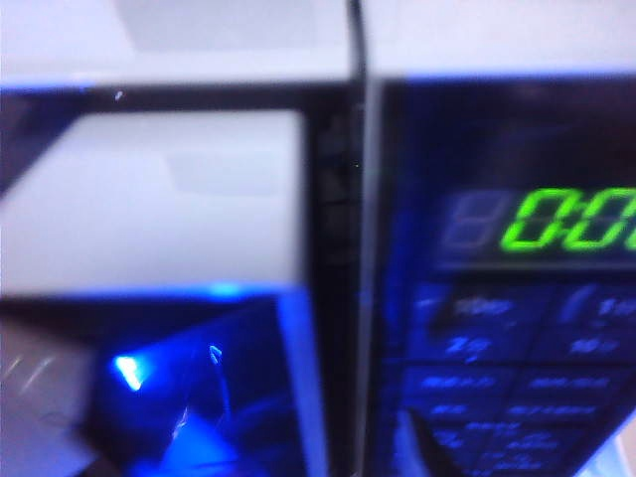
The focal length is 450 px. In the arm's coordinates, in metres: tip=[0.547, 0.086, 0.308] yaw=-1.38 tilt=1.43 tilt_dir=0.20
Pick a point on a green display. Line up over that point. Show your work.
Green display: at (572, 220)
Spot straight below the gripper: (281, 412)
Gap right in the picture ≈ 0.053 m
Gap up in the picture ≈ 0.013 m
Picture right, in the arm's axes = (cos(yaw), sin(yaw)) = (cos(-1.38), sin(-1.38)) = (0.190, -0.982)
Picture up, in the arm's axes = (-sin(yaw), cos(yaw)) = (0.982, 0.190)
Move = gap right × picture right + gap up × picture up = 0.053 × (0.190, -0.982) + 0.013 × (0.982, 0.190) = (0.023, -0.050) m
New position = tip + move = (0.547, 0.086) + (0.023, -0.050) = (0.570, 0.036) m
Distance to move = √(0.023² + (-0.050)²) = 0.055 m
Lined up already (within 0.02 m)? 0.055 ≥ 0.02, so no
